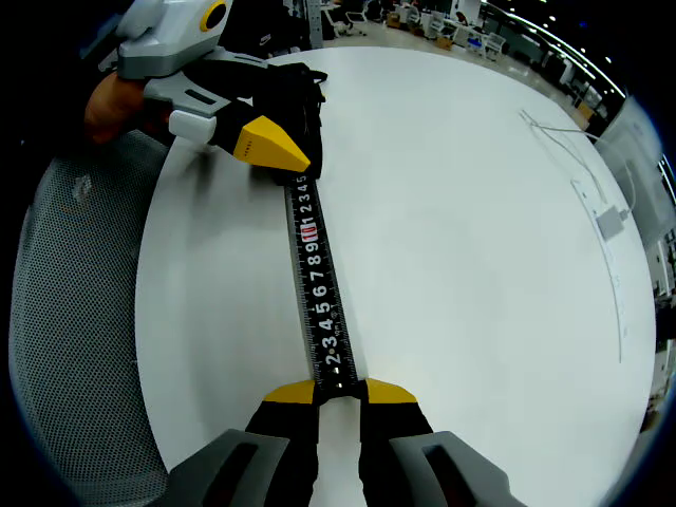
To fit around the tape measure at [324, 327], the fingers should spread 2.3 centimetres.
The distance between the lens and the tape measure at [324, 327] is 11.4 centimetres.
